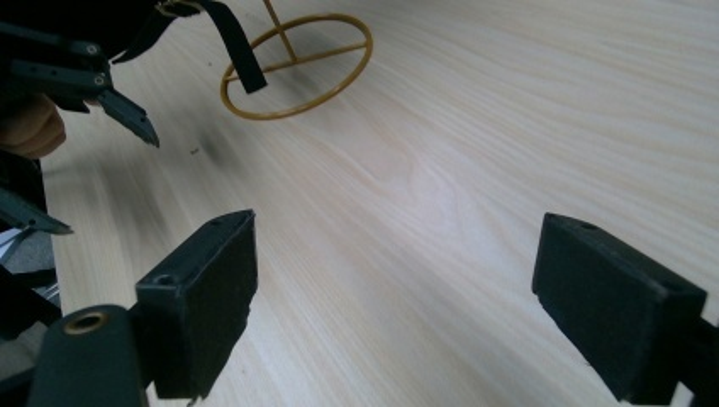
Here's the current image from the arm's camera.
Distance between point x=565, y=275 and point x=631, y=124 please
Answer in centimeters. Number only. 19.2
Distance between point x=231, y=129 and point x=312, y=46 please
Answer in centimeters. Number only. 12.4
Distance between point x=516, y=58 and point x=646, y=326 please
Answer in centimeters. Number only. 26.7
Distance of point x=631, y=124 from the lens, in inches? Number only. 8.7
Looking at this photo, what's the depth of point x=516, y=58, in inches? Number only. 11.1
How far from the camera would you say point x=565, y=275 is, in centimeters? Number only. 8.5
